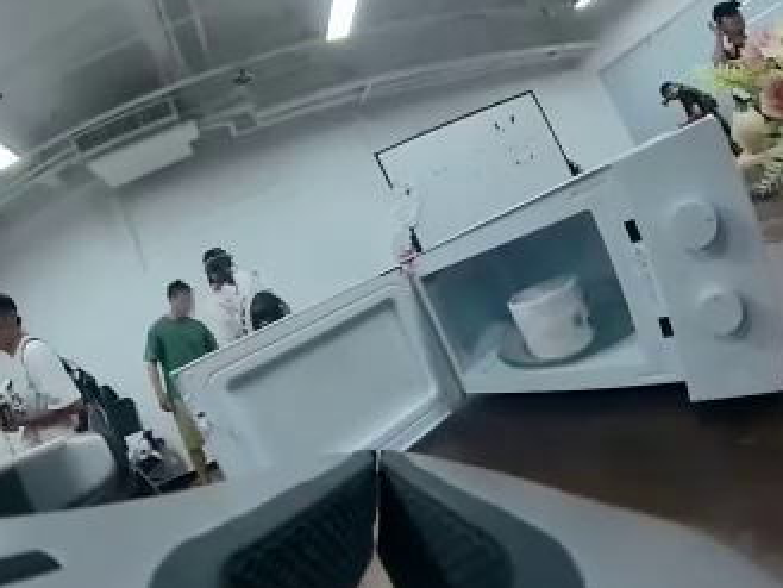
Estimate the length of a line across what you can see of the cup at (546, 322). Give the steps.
Real size ≈ 9.2 cm
Edges: (519, 332), (587, 310)
Size in pixels = √((587 - 519)² + (332 - 310)²) = 71 px
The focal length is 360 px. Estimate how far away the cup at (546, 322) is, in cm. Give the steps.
Distance from the camera = focal length × real size / size in pixels = 360 × 9.2 / 71 = 46.6 cm
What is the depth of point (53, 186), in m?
2.870
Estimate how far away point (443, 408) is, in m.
0.535
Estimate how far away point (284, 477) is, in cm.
8.9
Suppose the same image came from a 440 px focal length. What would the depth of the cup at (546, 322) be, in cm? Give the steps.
Distance from the camera = focal length × real size / size in pixels = 440 × 9.2 / 71 = 57.0 cm
